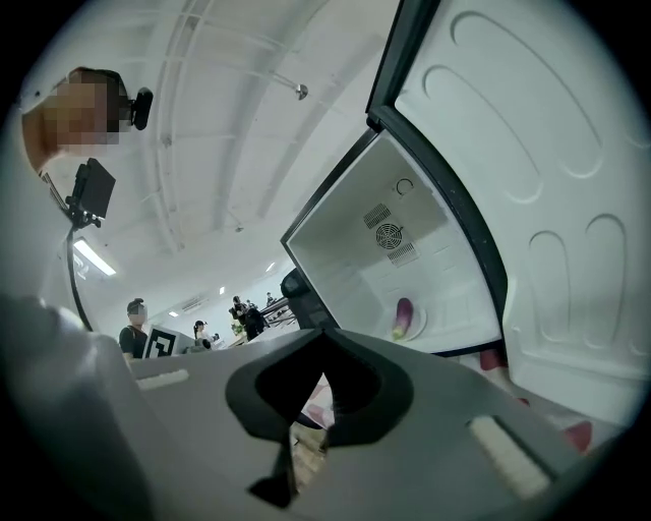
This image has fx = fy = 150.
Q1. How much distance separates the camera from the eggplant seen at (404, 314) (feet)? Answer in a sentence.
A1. The photo places the eggplant seen at (404, 314) at a depth of 1.3 ft.

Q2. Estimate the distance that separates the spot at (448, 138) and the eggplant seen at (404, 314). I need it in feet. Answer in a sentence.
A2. The 3D distance between the spot at (448, 138) and the eggplant seen at (404, 314) comes to 1.4 ft.

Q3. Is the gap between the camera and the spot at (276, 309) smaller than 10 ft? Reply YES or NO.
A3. YES.

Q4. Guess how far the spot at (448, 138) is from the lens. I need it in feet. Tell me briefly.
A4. The scene depth at the spot at (448, 138) is 0.3 ft.

